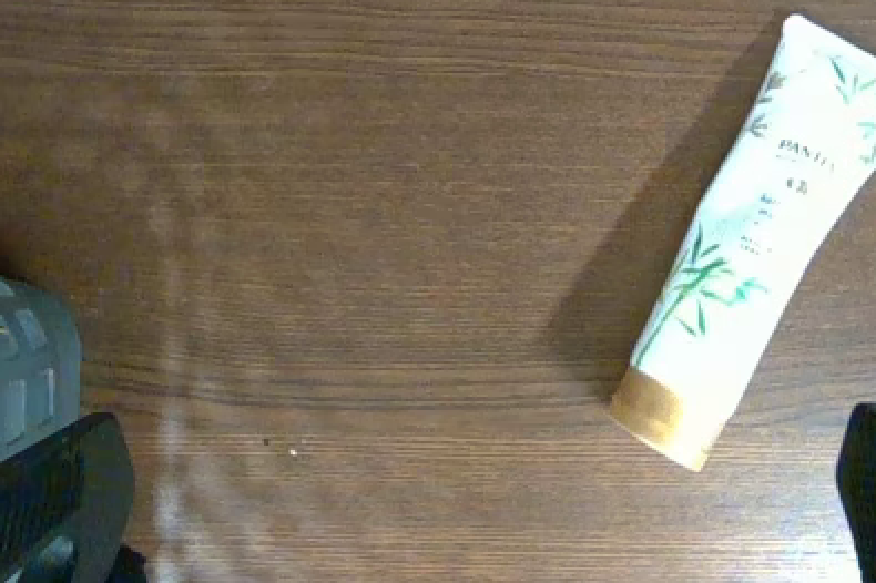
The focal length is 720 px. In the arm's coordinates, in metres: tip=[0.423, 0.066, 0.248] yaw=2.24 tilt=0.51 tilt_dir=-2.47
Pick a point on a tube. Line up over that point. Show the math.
Tube: pixel (839, 103)
Going straight down, the gripper lands at: (490, 291)
Offset right in the picture: about 0.162 m
Offset up in the picture: about 0.090 m
Picture right, in the arm's axes = (cos(yaw), sin(yaw)) = (cos(2.24), sin(2.24)) = (-0.620, 0.784)
Picture up, in the arm's axes = (-sin(yaw), cos(yaw)) = (-0.784, -0.620)
Move = offset right * picture right + offset up * picture up = 0.162 * (-0.620, 0.784) + 0.090 * (-0.784, -0.620) = (-0.171, 0.071) m
Target = tip + move = (0.423, 0.066) + (-0.171, 0.071) = (0.252, 0.137) m
Distance to move = sqrt((-0.171)^2 + 0.071^2) = 0.185 m
Lined up before moving (within 0.02 m)? 0.185 >= 0.02, so no
